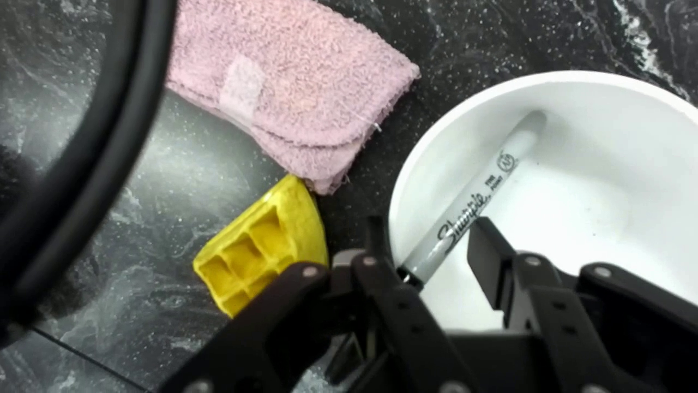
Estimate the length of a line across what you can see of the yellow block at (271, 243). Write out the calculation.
Actual span ≈ 7.5 cm
Edge pixels: (206, 285), (319, 213)
Span in the image = √((319 - 206)² + (285 - 213)²) = 134 px
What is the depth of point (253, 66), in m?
0.191
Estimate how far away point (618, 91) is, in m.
0.132
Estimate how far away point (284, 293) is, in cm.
10.8
